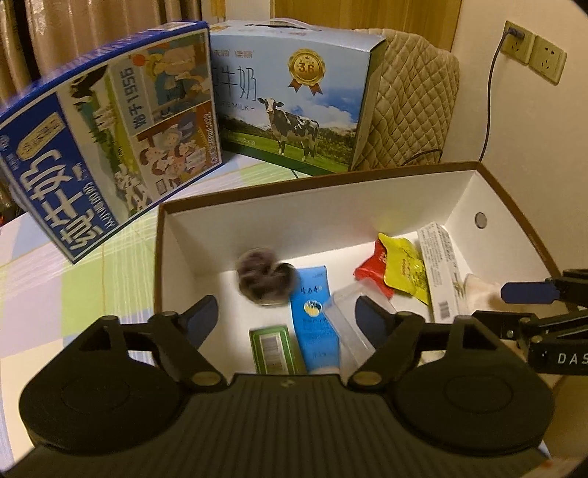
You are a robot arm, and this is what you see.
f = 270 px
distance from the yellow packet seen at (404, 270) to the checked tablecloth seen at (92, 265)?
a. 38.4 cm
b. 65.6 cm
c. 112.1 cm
a
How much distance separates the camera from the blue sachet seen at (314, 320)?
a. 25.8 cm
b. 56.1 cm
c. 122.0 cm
a
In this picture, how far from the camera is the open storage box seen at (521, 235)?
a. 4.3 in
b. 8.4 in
b
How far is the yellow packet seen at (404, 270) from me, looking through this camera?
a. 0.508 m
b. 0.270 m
b
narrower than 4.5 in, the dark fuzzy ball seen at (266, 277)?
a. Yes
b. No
a
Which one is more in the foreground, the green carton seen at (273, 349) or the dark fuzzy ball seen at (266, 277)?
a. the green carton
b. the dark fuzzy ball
a
